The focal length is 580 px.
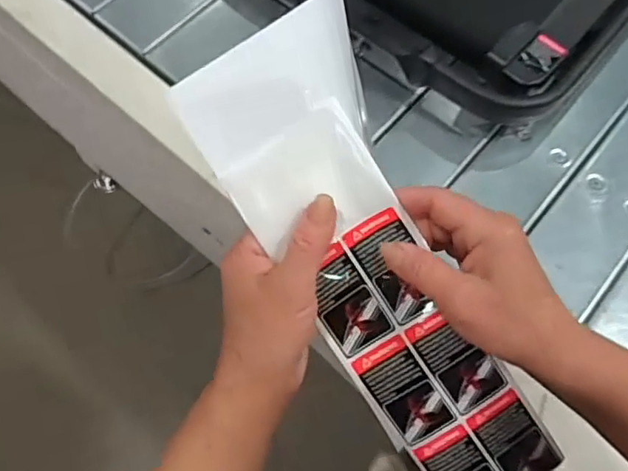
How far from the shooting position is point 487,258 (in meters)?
0.302

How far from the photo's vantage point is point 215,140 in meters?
0.302

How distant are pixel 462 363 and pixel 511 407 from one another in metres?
0.044

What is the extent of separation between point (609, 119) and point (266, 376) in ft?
2.012

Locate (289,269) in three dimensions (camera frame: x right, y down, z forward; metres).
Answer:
(-0.013, 0.018, 0.313)

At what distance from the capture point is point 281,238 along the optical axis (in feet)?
1.064

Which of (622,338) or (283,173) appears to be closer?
(283,173)

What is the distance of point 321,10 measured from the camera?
0.320m

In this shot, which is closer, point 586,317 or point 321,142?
point 321,142

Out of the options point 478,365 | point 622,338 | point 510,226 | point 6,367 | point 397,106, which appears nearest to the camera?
point 510,226

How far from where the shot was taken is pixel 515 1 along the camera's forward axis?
105.8cm

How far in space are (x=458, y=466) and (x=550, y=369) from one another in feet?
0.322

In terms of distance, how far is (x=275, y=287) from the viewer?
31.4 cm

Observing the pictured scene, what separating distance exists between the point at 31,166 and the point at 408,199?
7.486 feet

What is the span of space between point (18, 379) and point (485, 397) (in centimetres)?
132.5

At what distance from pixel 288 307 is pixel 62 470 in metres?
1.302

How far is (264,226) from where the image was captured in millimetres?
321

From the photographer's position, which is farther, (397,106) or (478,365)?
(397,106)

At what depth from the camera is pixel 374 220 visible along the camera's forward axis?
0.335m

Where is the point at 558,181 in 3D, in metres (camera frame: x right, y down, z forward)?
(0.292, -0.064, 0.698)

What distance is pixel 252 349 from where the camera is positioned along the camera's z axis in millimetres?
311

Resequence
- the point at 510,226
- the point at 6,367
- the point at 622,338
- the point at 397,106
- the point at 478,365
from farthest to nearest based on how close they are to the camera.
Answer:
the point at 6,367 → the point at 397,106 → the point at 622,338 → the point at 478,365 → the point at 510,226

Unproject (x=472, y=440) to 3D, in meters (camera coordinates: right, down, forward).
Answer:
(0.095, 0.122, 0.355)
